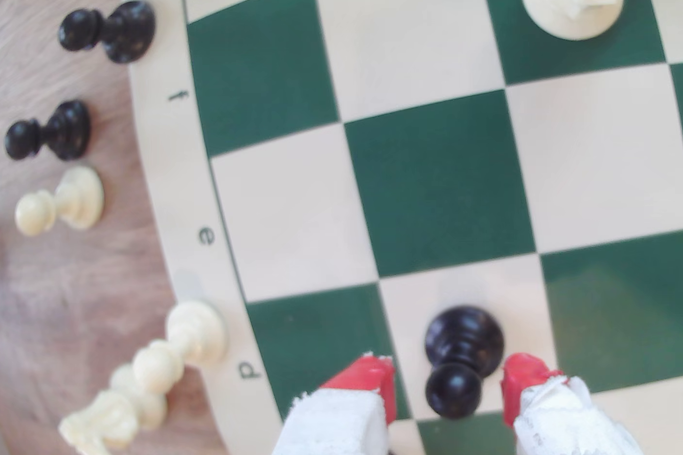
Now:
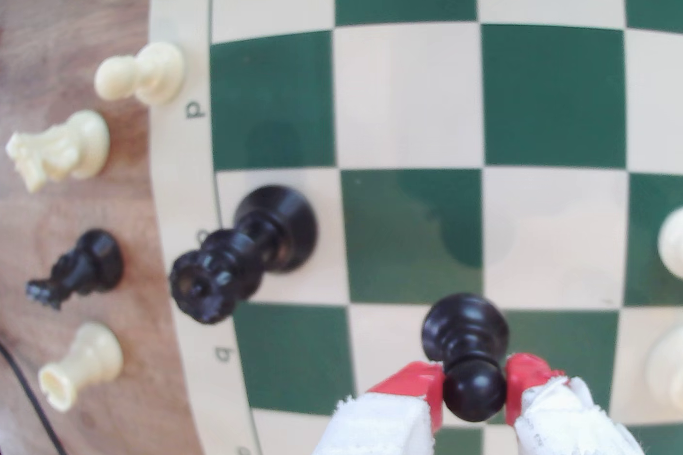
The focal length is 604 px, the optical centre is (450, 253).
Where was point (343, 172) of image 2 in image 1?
[417, 421]
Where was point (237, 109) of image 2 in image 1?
[291, 369]
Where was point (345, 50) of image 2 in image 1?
[392, 303]
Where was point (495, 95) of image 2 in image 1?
[562, 328]
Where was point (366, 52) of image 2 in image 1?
[416, 303]
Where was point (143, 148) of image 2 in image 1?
[201, 403]
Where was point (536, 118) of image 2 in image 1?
[607, 343]
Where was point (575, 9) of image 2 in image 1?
[635, 217]
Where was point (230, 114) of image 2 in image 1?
[284, 374]
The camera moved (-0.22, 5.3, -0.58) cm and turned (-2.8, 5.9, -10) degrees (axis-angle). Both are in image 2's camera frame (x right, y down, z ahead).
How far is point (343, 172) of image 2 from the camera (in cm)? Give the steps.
Match in image 1: (417, 421)
Lens distortion: too large to triangulate
Depth by eye ≈ 15.2 cm
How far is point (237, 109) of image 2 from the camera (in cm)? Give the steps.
Match in image 1: (291, 369)
Lens distortion: too large to triangulate
Depth by eye ≈ 14.9 cm
